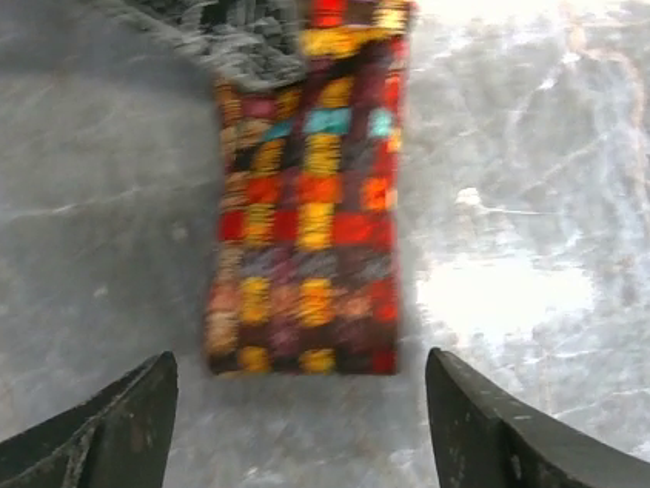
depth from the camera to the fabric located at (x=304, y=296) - 11.6 centimetres
